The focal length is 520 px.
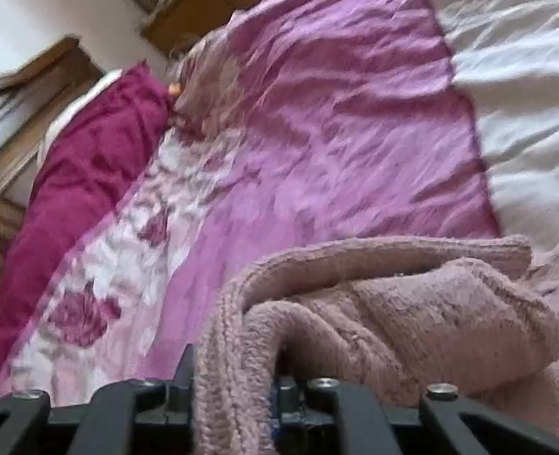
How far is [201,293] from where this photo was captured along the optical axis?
605mm

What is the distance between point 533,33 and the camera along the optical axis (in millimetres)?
471

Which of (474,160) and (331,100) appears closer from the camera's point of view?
(474,160)

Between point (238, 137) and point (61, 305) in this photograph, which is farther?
point (238, 137)

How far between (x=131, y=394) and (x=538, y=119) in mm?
397

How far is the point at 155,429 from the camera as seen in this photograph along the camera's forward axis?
9.3cm

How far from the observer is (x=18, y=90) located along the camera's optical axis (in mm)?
1579

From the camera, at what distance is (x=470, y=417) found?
3.31 inches

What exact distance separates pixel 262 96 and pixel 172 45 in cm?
163.8

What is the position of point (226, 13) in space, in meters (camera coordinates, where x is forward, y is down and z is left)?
(2.212, -0.941, 0.222)

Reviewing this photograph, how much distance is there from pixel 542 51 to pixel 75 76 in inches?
69.12

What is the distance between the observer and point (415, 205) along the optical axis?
44.0 centimetres

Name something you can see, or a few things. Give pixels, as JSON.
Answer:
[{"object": "pink garment", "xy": [380, 327]}]

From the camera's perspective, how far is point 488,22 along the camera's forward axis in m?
0.534

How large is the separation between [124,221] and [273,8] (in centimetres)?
51.8

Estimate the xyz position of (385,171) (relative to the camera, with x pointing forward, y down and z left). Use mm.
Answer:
(524, -56, -106)

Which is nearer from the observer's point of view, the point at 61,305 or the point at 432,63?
the point at 432,63

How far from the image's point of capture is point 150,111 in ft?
3.951
